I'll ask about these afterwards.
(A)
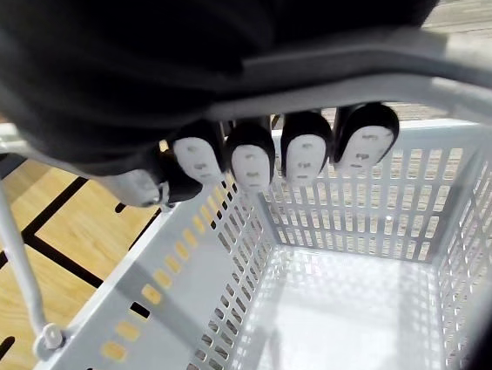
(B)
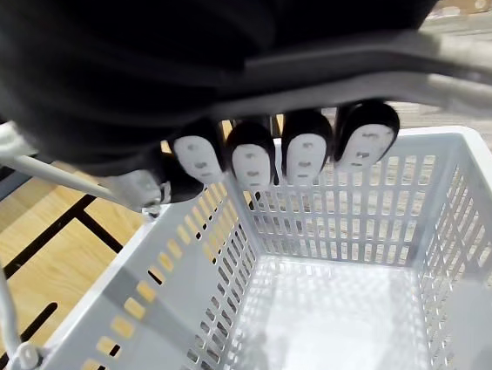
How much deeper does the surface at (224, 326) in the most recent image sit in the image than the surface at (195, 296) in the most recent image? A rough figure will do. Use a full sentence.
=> Compared with the surface at (195, 296) in the most recent image, the surface at (224, 326) in the most recent image is farther from the lens by 5 centimeters.
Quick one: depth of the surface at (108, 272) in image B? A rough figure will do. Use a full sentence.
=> The range from the camera to the surface at (108, 272) in image B is 19 centimeters.
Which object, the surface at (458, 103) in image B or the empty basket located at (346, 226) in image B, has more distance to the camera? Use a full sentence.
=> Looking at the surface at (458, 103) in image B and the empty basket located at (346, 226) in image B, the one further back is the empty basket located at (346, 226) in image B.
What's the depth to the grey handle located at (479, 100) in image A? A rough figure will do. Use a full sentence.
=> The grey handle located at (479, 100) in image A appears at a camera distance of 6 centimeters.
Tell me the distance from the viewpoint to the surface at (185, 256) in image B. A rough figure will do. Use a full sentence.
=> By my estimate, the surface at (185, 256) in image B is 26 centimeters from the camera.
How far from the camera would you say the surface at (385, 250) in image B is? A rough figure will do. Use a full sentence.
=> The distance from the camera to the surface at (385, 250) in image B is 33 centimeters.
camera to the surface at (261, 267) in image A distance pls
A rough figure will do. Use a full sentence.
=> Along the camera's viewing axis, the surface at (261, 267) in image A is 37 centimeters out.
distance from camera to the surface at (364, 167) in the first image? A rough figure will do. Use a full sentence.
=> The distance from the camera to the surface at (364, 167) in the first image comes out to 9 centimeters.
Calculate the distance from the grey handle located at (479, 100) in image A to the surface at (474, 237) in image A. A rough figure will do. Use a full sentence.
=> Measured point to point, the grey handle located at (479, 100) in image A and the surface at (474, 237) in image A are 21 centimeters apart.
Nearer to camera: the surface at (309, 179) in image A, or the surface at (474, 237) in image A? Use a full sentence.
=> Of the surface at (309, 179) in image A and the surface at (474, 237) in image A, the lower depth value goes to the surface at (309, 179) in image A.
